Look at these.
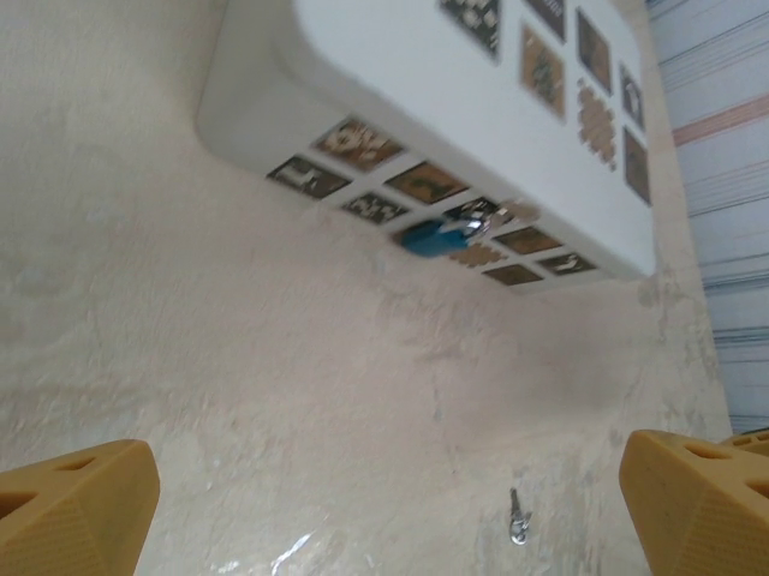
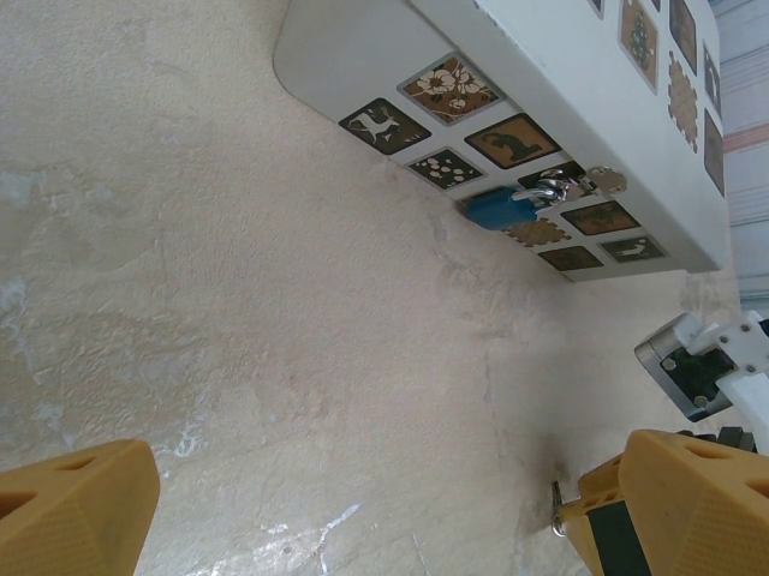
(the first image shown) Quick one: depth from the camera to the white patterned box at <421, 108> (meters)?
0.154
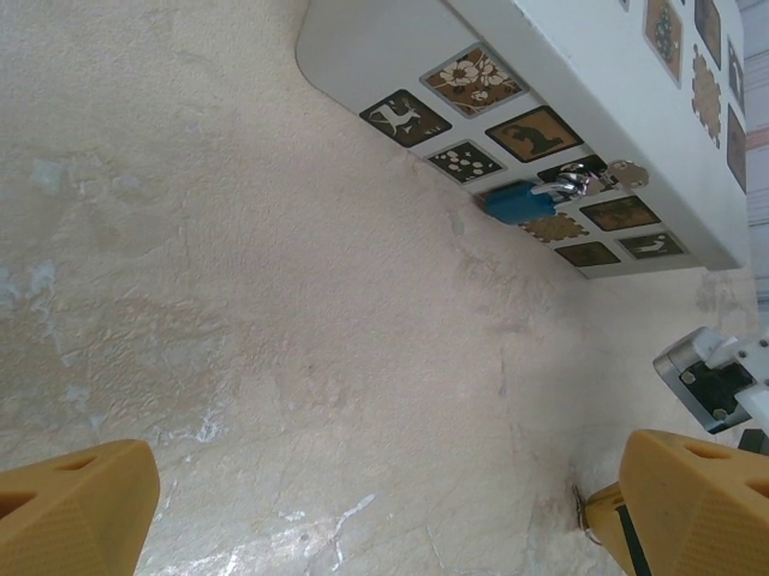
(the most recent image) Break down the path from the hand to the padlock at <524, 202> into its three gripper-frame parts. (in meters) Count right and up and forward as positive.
[+0.065, +0.011, +0.143]
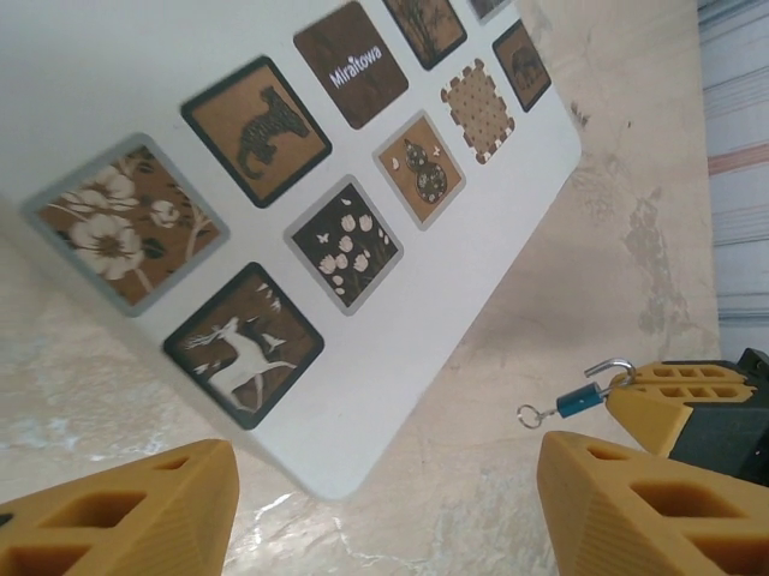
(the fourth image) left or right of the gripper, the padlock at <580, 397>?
right
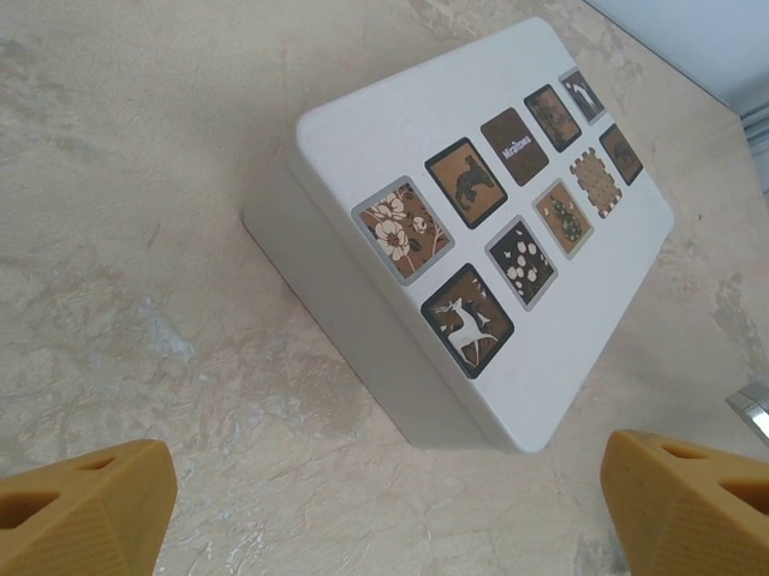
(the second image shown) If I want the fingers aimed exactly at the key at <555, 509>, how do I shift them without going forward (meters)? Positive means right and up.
[+0.097, -0.155]
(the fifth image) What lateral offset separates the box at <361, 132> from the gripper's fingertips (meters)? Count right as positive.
-0.010
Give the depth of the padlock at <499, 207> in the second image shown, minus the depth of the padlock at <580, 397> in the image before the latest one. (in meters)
-0.046
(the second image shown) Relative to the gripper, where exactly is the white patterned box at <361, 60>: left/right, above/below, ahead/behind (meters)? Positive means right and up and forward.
[-0.008, +0.071, +0.105]
